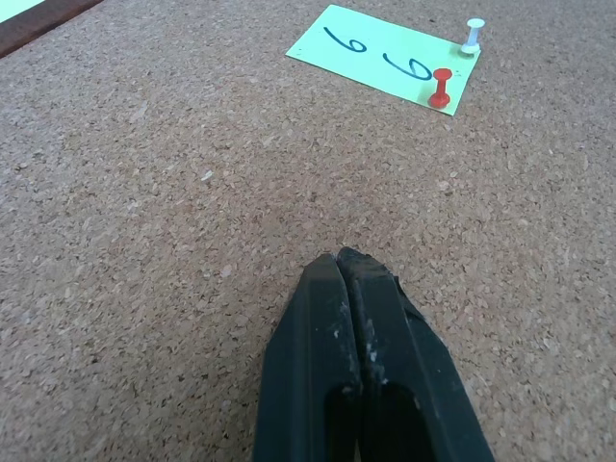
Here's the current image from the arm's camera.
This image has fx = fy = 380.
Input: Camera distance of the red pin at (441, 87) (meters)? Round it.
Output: I'd estimate 0.15 meters.
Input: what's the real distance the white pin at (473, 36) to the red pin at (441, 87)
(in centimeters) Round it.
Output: 4 centimeters or so.
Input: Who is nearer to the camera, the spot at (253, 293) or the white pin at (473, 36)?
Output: The spot at (253, 293) sits closer.
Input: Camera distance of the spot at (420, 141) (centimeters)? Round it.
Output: Estimated at 14 centimeters.
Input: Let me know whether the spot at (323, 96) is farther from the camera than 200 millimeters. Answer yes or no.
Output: No.
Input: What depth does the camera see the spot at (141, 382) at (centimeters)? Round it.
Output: The camera is 9 centimeters from the spot at (141, 382).
